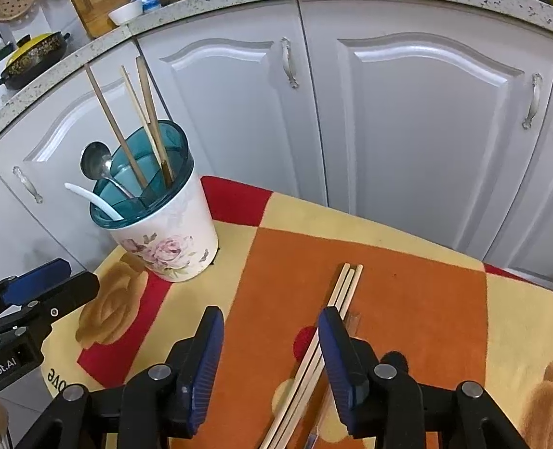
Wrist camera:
Question: Can you see whether pixel (346, 141) or pixel (361, 408) is farther from the camera? Tell me briefly.
Answer: The farther one is pixel (346, 141).

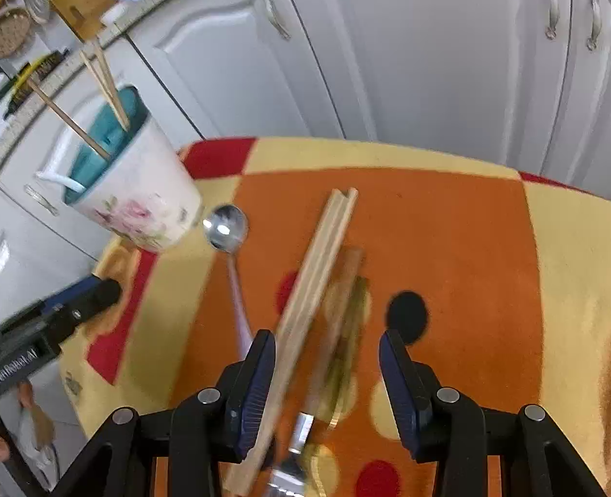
Question: Can you see whether pixel (465, 206) or pixel (383, 59) is farther from the camera? Tell me briefly.
Answer: The farther one is pixel (383, 59).

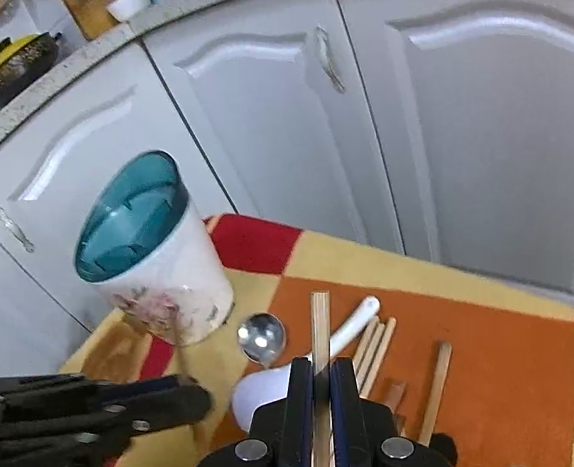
Question: Can you see whether pixel (451, 78) or pixel (189, 130) is farther from the camera? Tell me briefly.
Answer: The farther one is pixel (189, 130).

